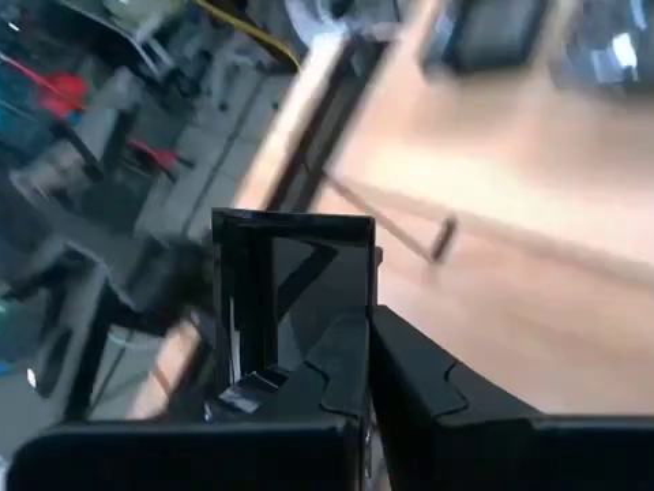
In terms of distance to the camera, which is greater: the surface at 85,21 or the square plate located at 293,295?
surface at 85,21
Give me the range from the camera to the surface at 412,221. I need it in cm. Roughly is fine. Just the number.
43
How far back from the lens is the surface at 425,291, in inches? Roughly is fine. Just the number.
15
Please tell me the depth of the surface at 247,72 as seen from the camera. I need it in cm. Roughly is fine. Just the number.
304
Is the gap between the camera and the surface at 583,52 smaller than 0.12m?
no
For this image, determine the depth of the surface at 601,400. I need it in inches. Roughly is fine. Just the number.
11
